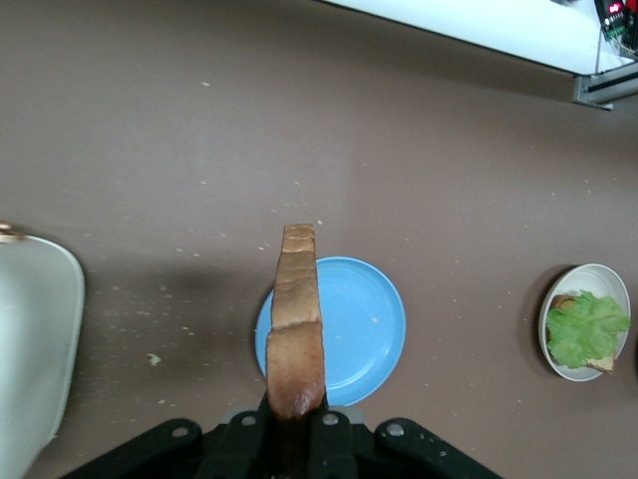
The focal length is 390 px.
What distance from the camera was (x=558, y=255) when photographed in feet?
2.072

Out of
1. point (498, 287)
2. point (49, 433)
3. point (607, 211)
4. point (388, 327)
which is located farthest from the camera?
point (607, 211)

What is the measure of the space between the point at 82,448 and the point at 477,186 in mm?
602

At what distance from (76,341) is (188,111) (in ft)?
0.906

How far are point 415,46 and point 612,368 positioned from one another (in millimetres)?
604

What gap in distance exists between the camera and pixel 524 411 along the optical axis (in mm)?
634

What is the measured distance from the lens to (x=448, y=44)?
0.534 m

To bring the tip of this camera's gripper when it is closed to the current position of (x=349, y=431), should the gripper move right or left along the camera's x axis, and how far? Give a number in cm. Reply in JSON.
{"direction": "right", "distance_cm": 1.8}

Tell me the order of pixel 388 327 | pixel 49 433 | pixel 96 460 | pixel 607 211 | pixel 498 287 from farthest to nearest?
pixel 607 211, pixel 498 287, pixel 388 327, pixel 49 433, pixel 96 460

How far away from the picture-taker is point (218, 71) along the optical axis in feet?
1.444

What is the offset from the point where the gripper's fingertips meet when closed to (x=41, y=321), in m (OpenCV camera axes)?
(-0.210, -0.001, 0.136)

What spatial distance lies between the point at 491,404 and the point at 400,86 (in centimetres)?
50.4

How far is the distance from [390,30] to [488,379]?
20.98 inches

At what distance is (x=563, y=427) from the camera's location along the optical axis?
0.666m

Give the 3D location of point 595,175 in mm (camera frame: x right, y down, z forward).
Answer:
(460, -115, 644)

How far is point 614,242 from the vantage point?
2.203ft

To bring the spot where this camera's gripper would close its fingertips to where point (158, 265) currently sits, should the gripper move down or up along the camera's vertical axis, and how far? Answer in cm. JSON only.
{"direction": "up", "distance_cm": 3.7}

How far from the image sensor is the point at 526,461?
64.3cm

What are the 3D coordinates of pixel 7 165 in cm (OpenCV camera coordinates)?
(-31.5, -7.8, 38.2)

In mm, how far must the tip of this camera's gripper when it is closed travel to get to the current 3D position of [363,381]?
378

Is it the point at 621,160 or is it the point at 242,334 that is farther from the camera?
the point at 621,160

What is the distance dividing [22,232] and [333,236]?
1.114ft

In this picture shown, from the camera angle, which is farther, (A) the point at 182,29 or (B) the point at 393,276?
(B) the point at 393,276

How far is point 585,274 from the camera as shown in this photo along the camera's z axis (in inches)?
25.31

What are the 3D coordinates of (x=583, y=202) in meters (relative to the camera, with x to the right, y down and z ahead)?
(0.437, -0.070, 0.640)

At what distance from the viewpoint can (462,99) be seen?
1.800 feet

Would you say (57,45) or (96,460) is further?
(57,45)
